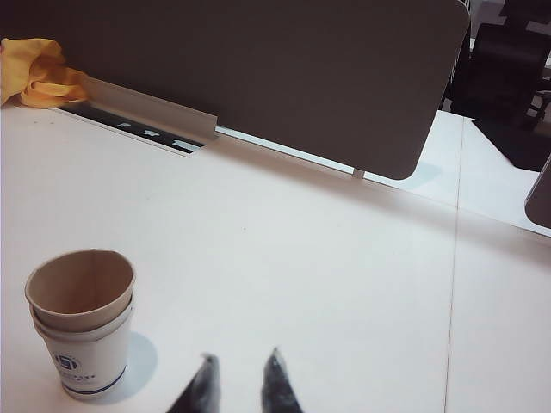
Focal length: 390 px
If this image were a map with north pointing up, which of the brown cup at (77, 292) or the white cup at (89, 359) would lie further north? the brown cup
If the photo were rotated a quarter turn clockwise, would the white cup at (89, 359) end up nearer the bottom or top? top
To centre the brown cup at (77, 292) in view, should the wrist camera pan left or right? left
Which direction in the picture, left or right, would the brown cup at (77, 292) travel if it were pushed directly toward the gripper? right
